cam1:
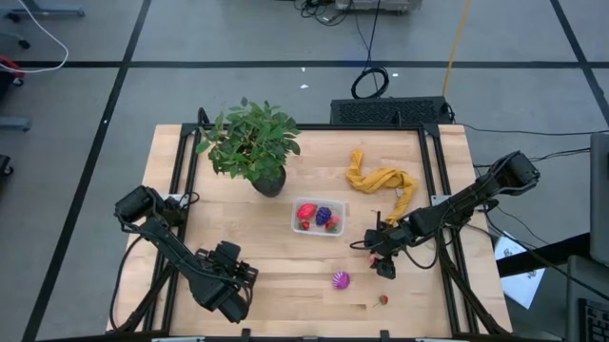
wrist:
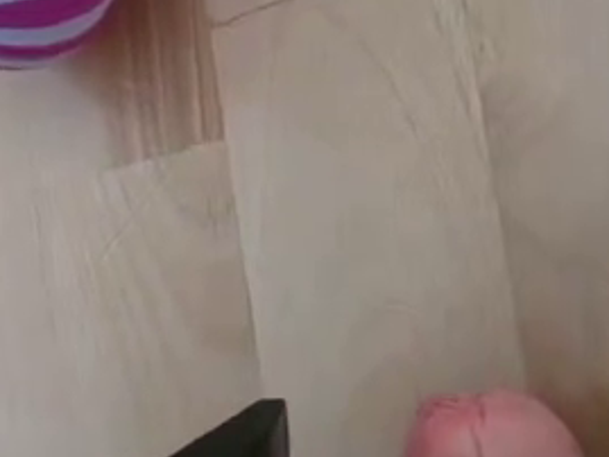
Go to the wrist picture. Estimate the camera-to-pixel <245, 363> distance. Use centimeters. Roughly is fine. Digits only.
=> 13
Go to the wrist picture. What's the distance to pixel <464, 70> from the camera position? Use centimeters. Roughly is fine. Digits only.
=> 12
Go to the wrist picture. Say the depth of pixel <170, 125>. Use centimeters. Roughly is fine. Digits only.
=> 14
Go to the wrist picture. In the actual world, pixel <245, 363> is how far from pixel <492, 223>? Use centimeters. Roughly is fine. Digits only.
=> 5
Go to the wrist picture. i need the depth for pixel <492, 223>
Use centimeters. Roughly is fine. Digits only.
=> 12
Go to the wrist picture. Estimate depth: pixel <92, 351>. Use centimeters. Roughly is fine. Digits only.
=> 15
